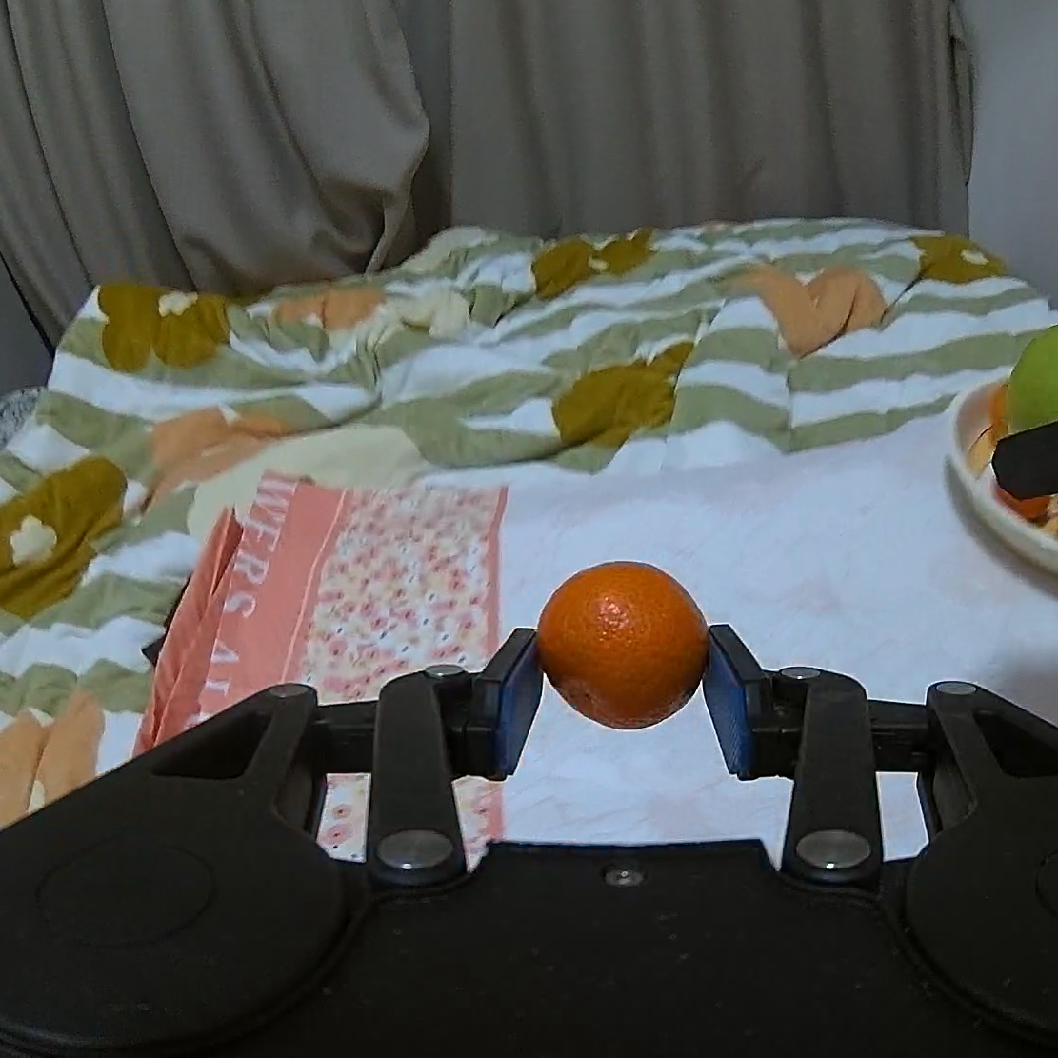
<question>Moving the pink patterned cloth located at column 338, row 583 horizontally to reach the small orange mandarin: right or left?</question>
<answer>right</answer>
<question>Is the small orange mandarin too wide for a parallel gripper with a 5 centimetres stroke? Return a boolean.</question>
<answer>false</answer>
<question>Camera-relative depth: does the pink patterned cloth located at column 338, row 583 move closer or farther to get to the small orange mandarin?</question>
<answer>closer</answer>
